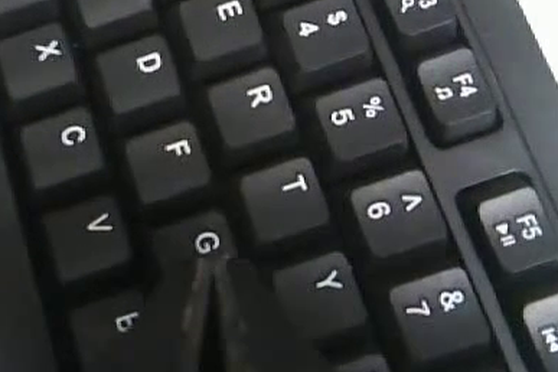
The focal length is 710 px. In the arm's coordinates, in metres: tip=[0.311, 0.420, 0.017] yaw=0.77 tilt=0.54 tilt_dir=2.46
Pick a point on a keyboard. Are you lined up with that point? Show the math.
Keyboard: pixel (121, 54)
Going straight down, the gripper lands at: (212, 343)
Offset right in the image ≈ -0.019 m
Offset up in the image ≈ 0.055 m
Image right, in the arm's axes = (cos(yaw), sin(yaw)) = (cos(0.77), sin(0.77)) = (0.718, 0.696)
Image up, in the arm's axes = (-sin(yaw), cos(yaw)) = (-0.696, 0.718)
Move = offset right × image right + offset up × image up = -0.019 × (0.718, 0.696) + 0.055 × (-0.696, 0.718) = (-0.052, 0.026) m
Goal = tip + move = (0.311, 0.420) + (-0.052, 0.026) = (0.259, 0.446) m
Length of the move = √((-0.052)² + 0.026²) = 0.058 m
Lined up (within 0.02 m)? 0.058 ≥ 0.02, so no
